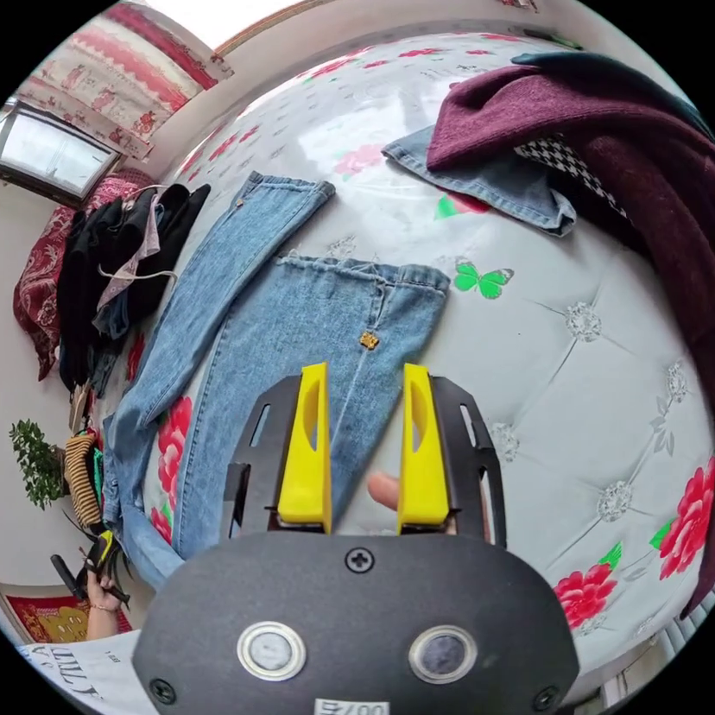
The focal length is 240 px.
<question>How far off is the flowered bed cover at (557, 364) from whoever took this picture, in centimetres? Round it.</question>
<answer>About 16 cm.</answer>
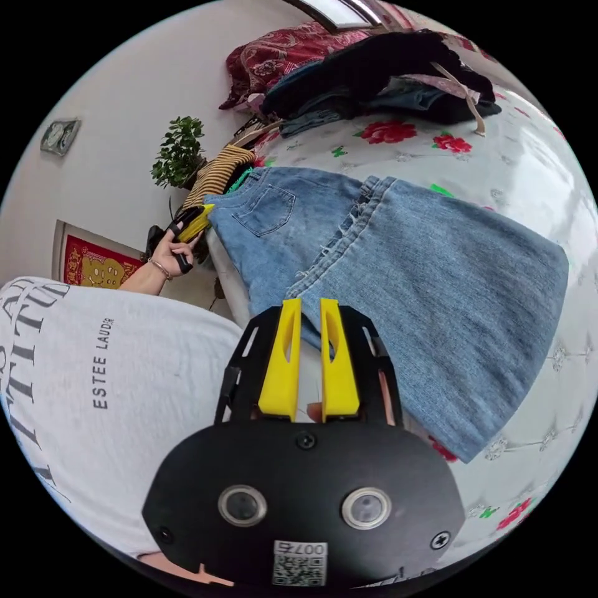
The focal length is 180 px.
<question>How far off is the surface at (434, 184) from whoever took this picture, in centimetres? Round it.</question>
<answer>About 22 cm.</answer>
